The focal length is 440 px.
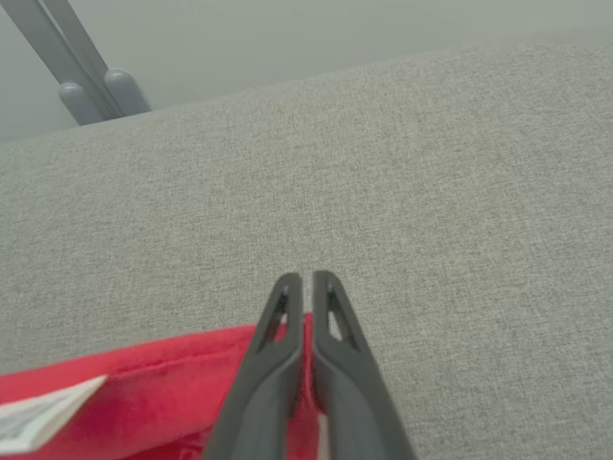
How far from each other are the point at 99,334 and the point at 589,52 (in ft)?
1.218

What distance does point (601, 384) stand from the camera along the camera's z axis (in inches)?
7.21

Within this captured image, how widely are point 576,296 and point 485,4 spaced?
0.525 meters

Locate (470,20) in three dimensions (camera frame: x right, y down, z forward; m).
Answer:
(0.223, -0.284, 0.616)

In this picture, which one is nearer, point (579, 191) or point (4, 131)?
point (579, 191)

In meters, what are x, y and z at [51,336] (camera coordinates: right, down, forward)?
(-0.134, 0.056, 0.223)

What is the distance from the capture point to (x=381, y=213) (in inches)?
9.68

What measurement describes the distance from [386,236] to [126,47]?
52.1cm

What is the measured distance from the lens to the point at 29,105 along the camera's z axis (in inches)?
25.34

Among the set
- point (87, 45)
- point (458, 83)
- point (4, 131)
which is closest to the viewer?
point (458, 83)

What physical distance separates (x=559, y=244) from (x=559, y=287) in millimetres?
25

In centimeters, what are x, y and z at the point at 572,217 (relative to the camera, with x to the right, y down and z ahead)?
(13.8, -0.6, 23.2)

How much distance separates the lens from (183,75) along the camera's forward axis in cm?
63.6

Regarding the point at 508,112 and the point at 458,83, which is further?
the point at 458,83

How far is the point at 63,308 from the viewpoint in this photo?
23.2 cm

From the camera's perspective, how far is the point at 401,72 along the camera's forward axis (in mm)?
330

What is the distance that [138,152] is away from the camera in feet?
1.020

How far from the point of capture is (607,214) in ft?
0.757

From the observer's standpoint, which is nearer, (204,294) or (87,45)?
(204,294)

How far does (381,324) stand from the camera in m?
0.207

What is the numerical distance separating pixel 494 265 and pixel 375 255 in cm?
5.8

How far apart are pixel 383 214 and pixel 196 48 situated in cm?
47.4

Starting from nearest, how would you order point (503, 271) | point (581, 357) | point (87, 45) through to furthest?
point (581, 357) → point (503, 271) → point (87, 45)
